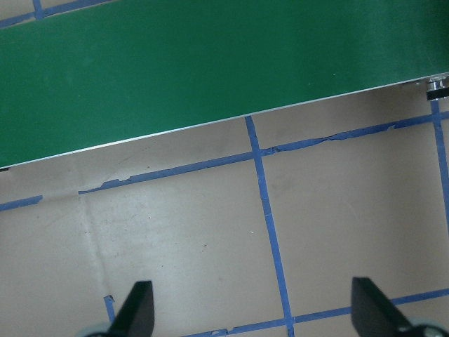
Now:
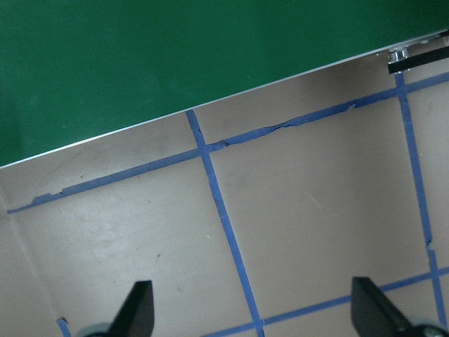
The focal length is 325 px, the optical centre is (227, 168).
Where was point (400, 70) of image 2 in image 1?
[437, 97]
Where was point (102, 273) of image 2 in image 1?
[152, 257]
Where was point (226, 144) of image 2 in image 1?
[278, 151]
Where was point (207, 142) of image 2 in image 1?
[261, 147]
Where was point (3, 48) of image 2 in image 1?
[112, 50]
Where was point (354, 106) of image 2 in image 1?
[393, 127]
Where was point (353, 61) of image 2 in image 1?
[395, 88]
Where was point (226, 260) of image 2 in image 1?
[266, 256]
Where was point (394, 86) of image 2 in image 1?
[430, 112]
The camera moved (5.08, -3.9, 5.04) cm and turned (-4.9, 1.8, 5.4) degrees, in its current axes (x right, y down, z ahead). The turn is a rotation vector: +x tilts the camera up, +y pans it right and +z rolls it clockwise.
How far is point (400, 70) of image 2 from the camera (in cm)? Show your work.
Match in image 1: (437, 97)
Lens distortion: small
Corrected for the turn = (437, 97) rotated by (4.9, -1.8, -5.4) degrees = (419, 50)
Parallax in y = 50 - 70 = -20 px
Pixels from centre = 50 - 168 = -118 px
Depth = (focal length × move down - pixels from centre × move ahead) / parallax = (325 × (-3.9) - (-118) × 5.04) / (-20) = (-1267.5 - (-594.72)) / (-20) = -672.78 / (-20) = 33.6 cm
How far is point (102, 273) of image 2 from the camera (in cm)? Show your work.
Match in image 1: (152, 257)
Lens distortion: small
Corrected for the turn = (152, 257) rotated by (4.9, -1.8, -5.4) degrees = (150, 235)
Parallax in x = 150 - 102 = 48 px
Pixels from centre = 150 - 227 = -77 px
Depth = (focal length × move right - pixels from centre × move ahead) / parallax = (325 × 5.08 - (-77) × 5.04) / 48 = (1651 - (-388.08)) / 48 = 2039.08 / 48 = 42.5 cm
